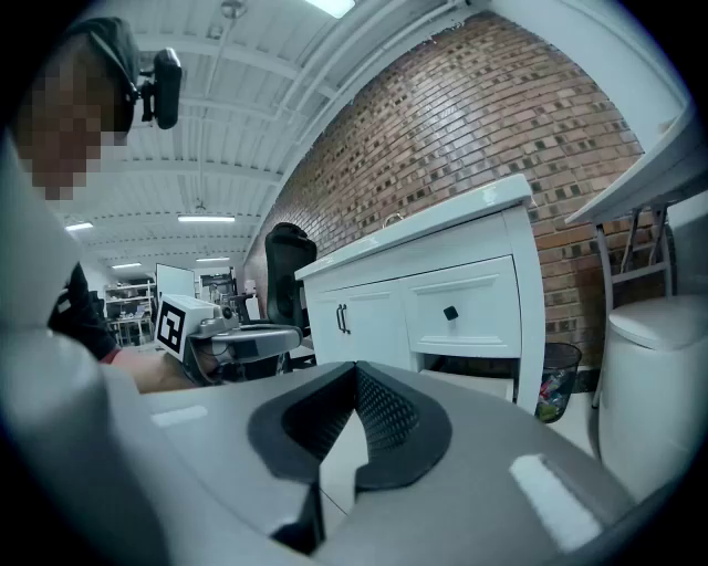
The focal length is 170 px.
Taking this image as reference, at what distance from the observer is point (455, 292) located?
0.36 m

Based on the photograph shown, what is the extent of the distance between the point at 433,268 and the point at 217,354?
1.474ft

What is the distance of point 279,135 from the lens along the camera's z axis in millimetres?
1709

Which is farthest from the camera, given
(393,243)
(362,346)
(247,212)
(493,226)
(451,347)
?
(247,212)

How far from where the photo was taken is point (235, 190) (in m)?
2.56

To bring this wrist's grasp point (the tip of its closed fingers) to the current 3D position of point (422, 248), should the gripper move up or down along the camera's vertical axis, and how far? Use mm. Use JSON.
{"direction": "up", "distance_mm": 136}

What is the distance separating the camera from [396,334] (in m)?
0.50

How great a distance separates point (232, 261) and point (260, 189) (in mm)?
2398

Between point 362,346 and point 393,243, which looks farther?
point 362,346

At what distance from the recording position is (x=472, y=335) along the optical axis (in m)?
0.33

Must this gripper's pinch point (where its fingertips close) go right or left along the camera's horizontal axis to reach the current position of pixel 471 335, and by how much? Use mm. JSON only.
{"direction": "right", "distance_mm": 279}

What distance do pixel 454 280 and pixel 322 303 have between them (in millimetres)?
617

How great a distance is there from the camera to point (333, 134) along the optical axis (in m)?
1.31

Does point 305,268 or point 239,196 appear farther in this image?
point 239,196

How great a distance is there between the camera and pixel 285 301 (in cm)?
105.4

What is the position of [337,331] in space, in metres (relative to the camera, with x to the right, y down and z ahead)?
(-0.079, 0.234, 0.742)

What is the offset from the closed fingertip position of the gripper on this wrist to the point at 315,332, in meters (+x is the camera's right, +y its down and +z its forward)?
(-0.216, 0.242, 0.800)

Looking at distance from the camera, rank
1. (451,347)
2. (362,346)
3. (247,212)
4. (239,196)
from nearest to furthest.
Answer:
(451,347), (362,346), (239,196), (247,212)

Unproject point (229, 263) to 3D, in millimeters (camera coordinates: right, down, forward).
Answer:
(-3518, -463, 4010)

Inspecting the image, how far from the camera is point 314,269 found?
0.76 metres

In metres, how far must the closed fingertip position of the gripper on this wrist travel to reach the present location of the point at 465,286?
0.35

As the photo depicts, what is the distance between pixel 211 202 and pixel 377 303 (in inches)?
160.56

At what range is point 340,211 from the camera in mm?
1354

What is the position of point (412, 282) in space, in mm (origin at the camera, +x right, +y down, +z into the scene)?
(155, 6, 441)

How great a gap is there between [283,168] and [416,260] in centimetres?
296.2

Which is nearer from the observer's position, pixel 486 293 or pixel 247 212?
pixel 486 293

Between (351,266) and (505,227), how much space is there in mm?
487
